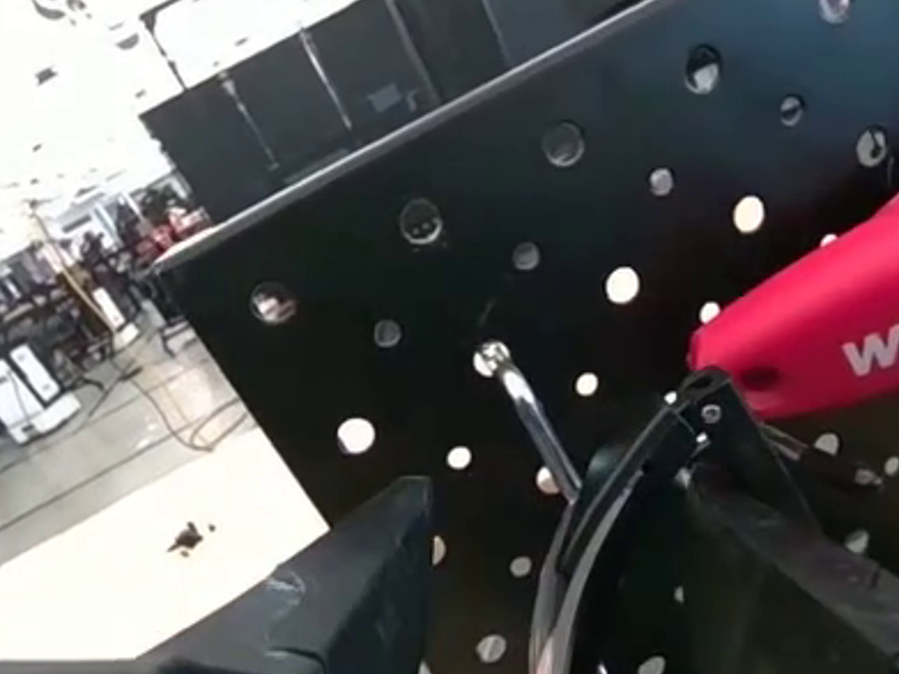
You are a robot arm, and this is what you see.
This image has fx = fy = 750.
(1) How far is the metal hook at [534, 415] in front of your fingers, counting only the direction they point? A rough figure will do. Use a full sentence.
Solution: To be level with the metal hook at [534, 415], the gripper must still advance 2 cm.
